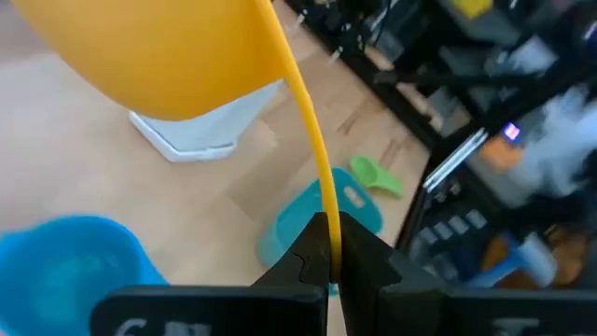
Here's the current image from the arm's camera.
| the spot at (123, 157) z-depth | 31.8 cm |
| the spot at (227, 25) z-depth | 7.2 cm |
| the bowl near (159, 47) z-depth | 7.6 cm |
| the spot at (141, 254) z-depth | 23.9 cm |
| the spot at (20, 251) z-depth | 20.2 cm |
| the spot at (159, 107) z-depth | 8.9 cm |
